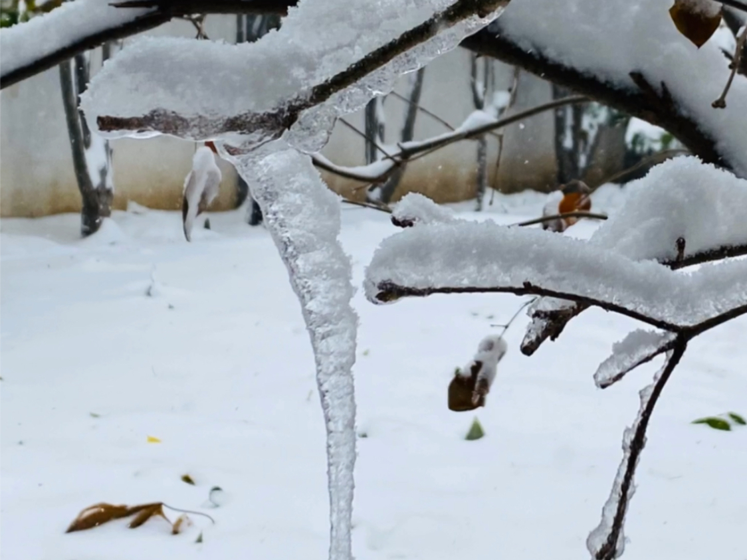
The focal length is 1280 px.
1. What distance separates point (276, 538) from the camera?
1464 mm
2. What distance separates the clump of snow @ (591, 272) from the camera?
609 mm
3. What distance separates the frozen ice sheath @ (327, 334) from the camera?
592 mm
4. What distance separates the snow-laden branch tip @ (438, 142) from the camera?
1052 mm
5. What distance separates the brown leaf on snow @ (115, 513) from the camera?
1500 mm
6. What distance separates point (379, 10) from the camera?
535 mm
